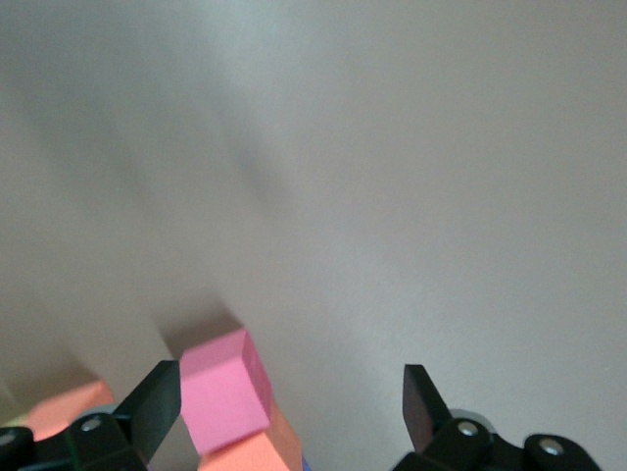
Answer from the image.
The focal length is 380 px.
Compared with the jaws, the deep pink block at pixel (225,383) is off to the left.
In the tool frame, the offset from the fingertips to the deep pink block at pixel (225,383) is 54 millimeters left, 48 millimeters down and 100 millimeters forward.
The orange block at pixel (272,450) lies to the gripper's left.
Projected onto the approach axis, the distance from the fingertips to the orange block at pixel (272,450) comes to 98 millimeters.
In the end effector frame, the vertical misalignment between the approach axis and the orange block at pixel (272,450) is 98 millimeters down.
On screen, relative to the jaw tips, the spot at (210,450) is lower.
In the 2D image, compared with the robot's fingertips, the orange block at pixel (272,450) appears lower.
